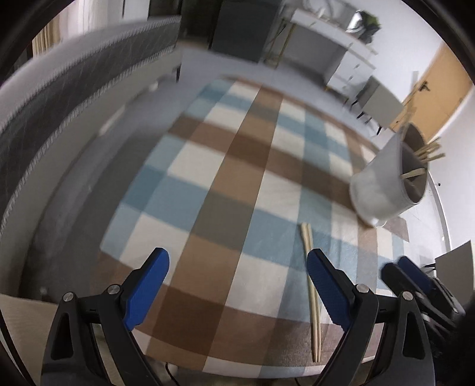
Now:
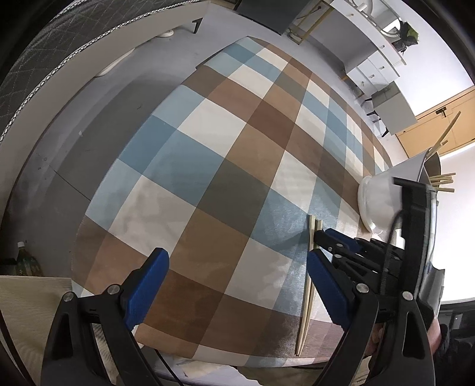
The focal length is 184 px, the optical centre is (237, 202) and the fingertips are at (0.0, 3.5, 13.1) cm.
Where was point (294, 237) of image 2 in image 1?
[287, 246]
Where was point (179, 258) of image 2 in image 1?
[179, 276]
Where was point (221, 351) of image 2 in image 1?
[231, 362]
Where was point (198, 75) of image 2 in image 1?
[178, 123]
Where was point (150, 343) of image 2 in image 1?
[160, 357]
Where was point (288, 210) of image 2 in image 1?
[276, 223]
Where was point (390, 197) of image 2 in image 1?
[378, 185]
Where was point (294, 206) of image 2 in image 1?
[282, 219]
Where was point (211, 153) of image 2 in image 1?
[197, 188]
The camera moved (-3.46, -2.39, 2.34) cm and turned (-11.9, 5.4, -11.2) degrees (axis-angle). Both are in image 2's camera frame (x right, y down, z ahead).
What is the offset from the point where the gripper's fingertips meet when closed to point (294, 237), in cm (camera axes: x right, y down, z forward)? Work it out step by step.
Same point in image 1: (287, 246)
Lens distortion: small
Corrected for the turn = (287, 246) rotated by (11.9, -5.4, 11.2) degrees = (262, 213)
Parallax in x = 262 - 294 = -32 px
Pixels from centre = 262 - 237 = 25 px
Depth = (focal length * move right - pixels from centre * move ahead) / parallax = (184 * (-3.46) - 25 * 2.34) / (-32) = (-636.64 - 58.5) / (-32) = -695.14 / (-32) = 21.7 cm
Right of the camera ~ 7.2 cm
Down from the camera ~ 4.3 cm
From the fingertips = (right, down, depth) - fingertips = (7.2, 4.3, 21.7) - (0.0, 3.5, 13.1) = (7.2, 0.8, 8.6) cm
Would closing now pinch that exact spot? no
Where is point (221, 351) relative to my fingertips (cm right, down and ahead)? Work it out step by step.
Same point in image 1: (231, 362)
Lens distortion: too large to triangulate
Depth by eye ~ 14.7 cm
Right of the camera ~ -1.6 cm
Down from the camera ~ 15.7 cm
From the fingertips = (right, down, depth) - fingertips = (-1.6, 15.7, 14.7) - (0.0, 3.5, 13.1) = (-1.6, 12.2, 1.6) cm
Would closing now pinch that exact spot? no
